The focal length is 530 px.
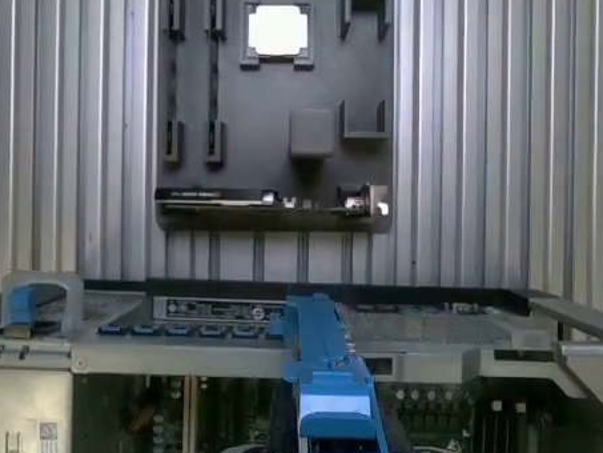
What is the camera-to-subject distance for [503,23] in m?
0.466

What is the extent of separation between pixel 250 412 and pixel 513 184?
30.3 centimetres

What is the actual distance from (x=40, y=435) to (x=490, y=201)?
386mm

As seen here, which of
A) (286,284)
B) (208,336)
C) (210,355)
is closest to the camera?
(210,355)

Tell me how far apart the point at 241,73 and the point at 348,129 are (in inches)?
4.10

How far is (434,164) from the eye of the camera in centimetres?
46.8

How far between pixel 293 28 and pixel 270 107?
0.223 feet

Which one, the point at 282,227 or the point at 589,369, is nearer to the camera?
the point at 589,369

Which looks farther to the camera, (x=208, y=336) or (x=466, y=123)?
(x=466, y=123)

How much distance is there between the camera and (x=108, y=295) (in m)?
0.439

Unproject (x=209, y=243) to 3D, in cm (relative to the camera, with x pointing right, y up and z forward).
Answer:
(-8.1, -1.5, 46.2)

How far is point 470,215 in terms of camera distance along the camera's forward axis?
0.466 meters

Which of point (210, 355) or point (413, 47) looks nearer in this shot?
point (210, 355)

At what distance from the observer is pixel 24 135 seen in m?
0.454

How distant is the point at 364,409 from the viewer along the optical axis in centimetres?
12.6

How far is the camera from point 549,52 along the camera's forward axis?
1.530 ft

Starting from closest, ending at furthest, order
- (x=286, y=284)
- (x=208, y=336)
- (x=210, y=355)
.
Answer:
(x=210, y=355) → (x=208, y=336) → (x=286, y=284)

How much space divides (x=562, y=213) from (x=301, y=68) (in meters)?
0.264

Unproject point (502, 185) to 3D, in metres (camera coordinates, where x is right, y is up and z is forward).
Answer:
(0.179, 0.036, 0.468)

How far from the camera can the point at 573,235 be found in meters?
0.469

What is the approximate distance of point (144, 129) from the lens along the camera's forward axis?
456 mm

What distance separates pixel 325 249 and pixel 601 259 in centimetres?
24.6

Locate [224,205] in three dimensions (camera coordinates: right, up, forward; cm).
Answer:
(-5.7, 1.5, 38.3)
